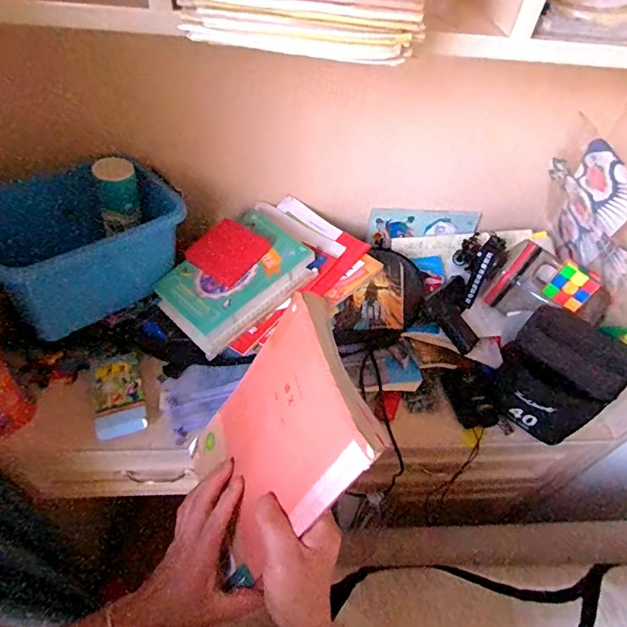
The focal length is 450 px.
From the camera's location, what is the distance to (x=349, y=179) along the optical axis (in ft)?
2.570

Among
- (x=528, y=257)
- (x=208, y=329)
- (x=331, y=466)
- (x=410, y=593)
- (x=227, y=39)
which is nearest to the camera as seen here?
(x=331, y=466)

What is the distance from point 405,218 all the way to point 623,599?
623 mm

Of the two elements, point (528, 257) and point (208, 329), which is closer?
point (208, 329)

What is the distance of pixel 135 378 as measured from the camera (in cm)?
69.2

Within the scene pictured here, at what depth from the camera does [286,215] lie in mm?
788

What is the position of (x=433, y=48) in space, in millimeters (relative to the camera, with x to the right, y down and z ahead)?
(115, -254, 429)

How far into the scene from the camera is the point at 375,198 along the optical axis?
80.7 centimetres

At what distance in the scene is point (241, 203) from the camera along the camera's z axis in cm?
79.2

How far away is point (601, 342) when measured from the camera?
24.42 inches

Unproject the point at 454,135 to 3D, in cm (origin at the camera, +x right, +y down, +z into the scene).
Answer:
(23.5, -29.7, 75.0)

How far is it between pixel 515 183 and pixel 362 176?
273mm

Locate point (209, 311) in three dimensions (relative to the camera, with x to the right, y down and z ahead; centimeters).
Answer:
(-15.5, -0.3, 66.9)

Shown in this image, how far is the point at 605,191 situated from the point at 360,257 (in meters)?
0.356

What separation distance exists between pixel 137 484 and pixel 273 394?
465 millimetres

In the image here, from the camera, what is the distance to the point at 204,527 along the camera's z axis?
0.407 metres

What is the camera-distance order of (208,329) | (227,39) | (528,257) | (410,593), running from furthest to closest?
(528,257) > (208,329) > (410,593) > (227,39)

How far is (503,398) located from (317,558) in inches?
17.28

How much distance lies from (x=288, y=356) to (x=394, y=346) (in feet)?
1.083

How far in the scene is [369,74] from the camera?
69.1 centimetres

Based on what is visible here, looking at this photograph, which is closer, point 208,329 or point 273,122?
point 208,329

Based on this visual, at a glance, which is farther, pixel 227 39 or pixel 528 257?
pixel 528 257

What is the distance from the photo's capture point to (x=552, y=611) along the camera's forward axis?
1.650 ft
